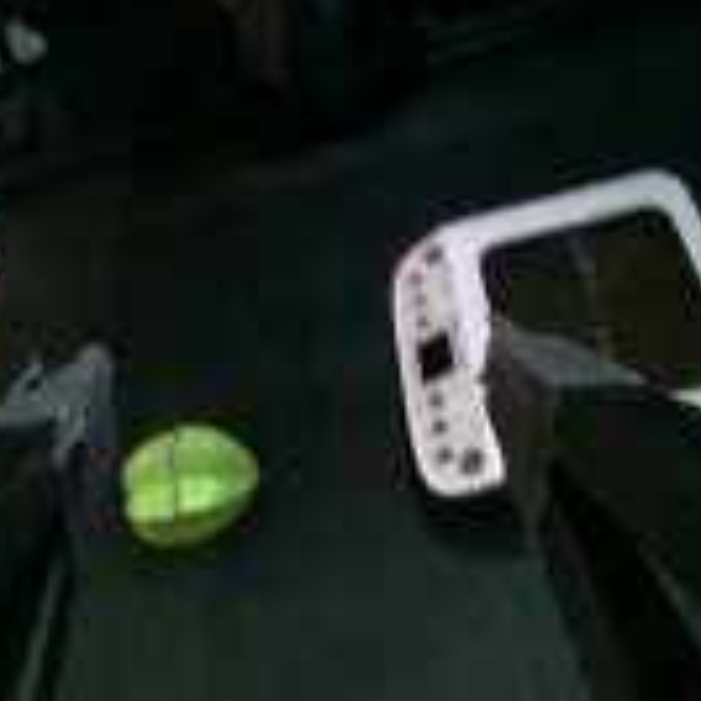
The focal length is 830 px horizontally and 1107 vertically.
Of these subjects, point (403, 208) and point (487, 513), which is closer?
point (487, 513)

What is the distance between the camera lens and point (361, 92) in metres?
0.636

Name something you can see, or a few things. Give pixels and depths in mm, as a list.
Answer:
- green star-shaped toy fruit (197, 482): 470 mm

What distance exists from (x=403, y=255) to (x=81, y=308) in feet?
0.807

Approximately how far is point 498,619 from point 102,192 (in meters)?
0.442

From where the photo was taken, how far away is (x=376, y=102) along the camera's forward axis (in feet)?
2.117

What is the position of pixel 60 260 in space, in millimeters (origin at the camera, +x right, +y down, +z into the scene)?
(-237, -55, 656)

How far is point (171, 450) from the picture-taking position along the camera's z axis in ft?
1.580

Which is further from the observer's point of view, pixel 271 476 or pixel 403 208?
pixel 403 208

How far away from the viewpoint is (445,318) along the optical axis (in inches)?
19.69

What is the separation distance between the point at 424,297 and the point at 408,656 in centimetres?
16.6

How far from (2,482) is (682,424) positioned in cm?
8.3

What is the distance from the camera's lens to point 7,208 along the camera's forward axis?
28.01 inches

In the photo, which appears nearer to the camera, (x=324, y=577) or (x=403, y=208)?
(x=324, y=577)

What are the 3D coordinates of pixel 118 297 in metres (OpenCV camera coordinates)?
(-0.176, -0.030, 0.615)

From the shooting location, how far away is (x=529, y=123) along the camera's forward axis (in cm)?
63.2

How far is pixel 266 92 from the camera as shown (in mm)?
672

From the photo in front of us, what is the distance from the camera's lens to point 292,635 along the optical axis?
442 millimetres
